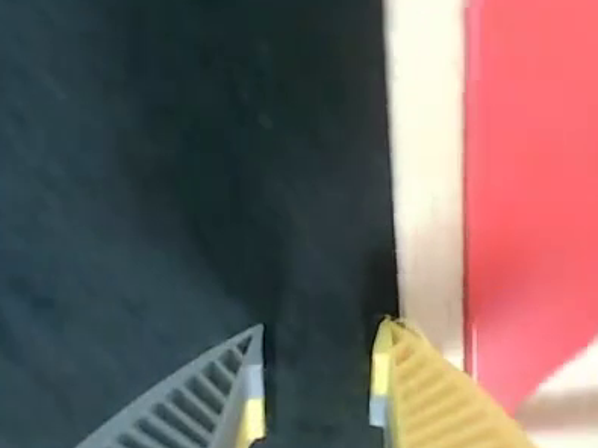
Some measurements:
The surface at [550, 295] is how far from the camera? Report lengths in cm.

13.2 centimeters

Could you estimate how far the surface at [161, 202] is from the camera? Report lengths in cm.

12.8 centimeters

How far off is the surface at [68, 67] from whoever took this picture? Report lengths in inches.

4.7 inches

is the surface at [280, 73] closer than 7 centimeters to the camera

no

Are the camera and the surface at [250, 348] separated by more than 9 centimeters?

yes

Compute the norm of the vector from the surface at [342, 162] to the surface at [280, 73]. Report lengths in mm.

19 millimeters

